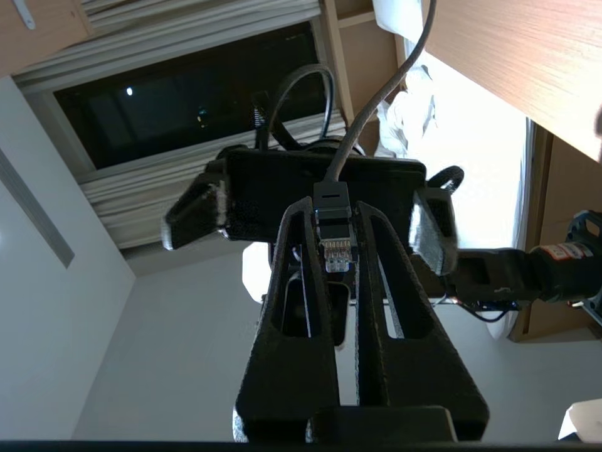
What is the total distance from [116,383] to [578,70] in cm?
270.5

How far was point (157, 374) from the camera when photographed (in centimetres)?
244.9

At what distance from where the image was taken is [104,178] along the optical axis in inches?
109.93

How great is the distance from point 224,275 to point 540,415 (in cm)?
211.2

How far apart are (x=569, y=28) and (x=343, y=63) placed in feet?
6.01

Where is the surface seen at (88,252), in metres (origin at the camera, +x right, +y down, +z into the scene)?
(-1.441, 0.176, 2.712)

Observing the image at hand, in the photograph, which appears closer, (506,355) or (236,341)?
(506,355)

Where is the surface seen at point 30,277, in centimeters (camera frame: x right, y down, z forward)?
(-150.1, 28.7, 221.4)

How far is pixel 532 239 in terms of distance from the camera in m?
1.51

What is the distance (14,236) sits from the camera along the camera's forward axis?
7.089 feet

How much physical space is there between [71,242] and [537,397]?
109.61 inches

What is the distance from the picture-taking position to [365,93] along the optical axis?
2.36 meters

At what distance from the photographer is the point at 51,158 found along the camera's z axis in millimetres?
2556

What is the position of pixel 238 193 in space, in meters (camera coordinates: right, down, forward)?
(-0.038, -0.019, 0.241)

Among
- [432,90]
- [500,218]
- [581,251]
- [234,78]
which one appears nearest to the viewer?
[581,251]

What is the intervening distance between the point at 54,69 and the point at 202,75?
87.0 centimetres

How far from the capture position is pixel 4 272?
6.774 ft

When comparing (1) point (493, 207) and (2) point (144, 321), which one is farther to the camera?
(2) point (144, 321)

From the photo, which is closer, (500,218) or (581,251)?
(581,251)

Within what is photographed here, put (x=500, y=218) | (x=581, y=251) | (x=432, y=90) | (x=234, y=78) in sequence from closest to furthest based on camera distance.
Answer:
(x=581, y=251) → (x=500, y=218) → (x=432, y=90) → (x=234, y=78)

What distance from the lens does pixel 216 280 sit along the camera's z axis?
9.827 ft

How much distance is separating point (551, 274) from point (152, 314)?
2.74 meters

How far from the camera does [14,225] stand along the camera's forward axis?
7.168ft
